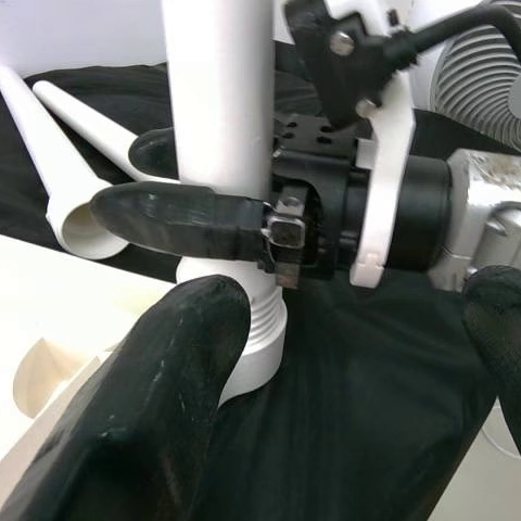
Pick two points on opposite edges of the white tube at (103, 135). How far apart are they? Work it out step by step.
Real size ≈ 3.0 cm
Edges: (95, 146), (114, 123)
Apparent size = sqrt((114 - 95)^2 + (146 - 123)^2) = 30 px
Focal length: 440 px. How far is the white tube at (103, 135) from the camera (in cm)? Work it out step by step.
Depth = focal length * real size / apparent size = 440 * 3.0 / 30 = 44.0 cm
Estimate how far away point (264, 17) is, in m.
0.14
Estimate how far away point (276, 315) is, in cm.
24.4
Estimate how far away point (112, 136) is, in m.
0.41
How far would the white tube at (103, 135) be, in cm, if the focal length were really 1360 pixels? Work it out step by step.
Depth = focal length * real size / apparent size = 1360 * 3.0 / 30 = 136.0 cm
